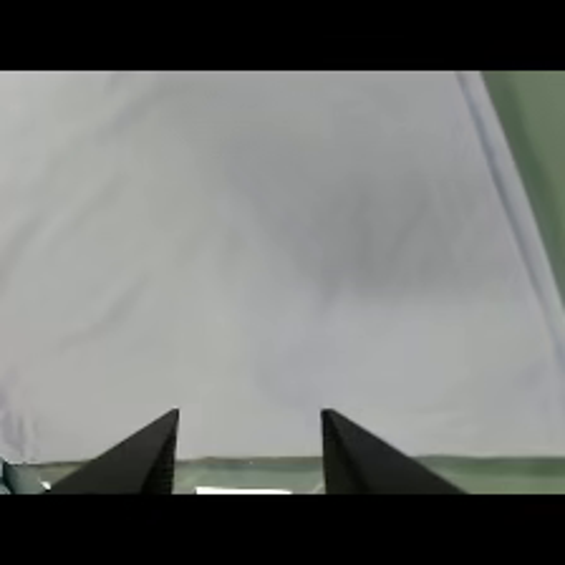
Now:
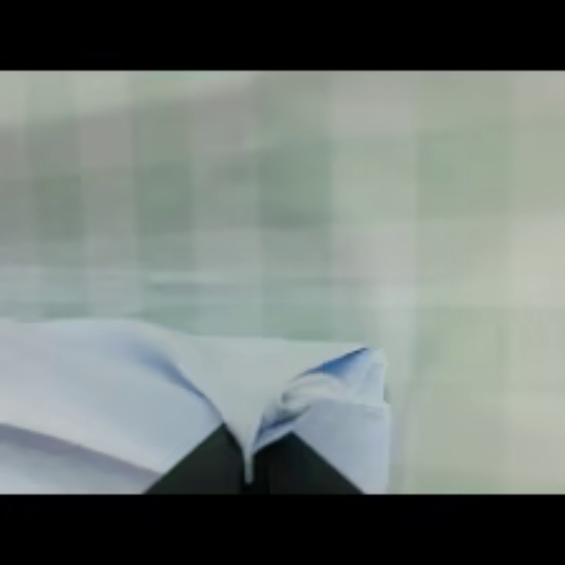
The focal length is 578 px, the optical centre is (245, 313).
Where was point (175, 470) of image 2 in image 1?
on the gripper
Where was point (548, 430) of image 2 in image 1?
out of view
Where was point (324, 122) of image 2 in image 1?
out of view
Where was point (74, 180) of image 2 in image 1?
out of view
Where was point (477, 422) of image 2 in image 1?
out of view
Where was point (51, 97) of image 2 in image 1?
out of view
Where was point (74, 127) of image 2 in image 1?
out of view
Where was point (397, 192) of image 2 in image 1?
out of view
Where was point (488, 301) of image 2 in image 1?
out of view
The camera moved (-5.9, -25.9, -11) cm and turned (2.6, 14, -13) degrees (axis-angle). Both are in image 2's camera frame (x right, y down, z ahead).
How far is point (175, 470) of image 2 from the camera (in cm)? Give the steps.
Same point in image 1: it moves with the camera, so can't triangulate
Depth ≈ 14.2 cm
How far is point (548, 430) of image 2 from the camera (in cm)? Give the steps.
Same point in image 1: out of view, so can't triangulate
Depth ≈ 26.2 cm
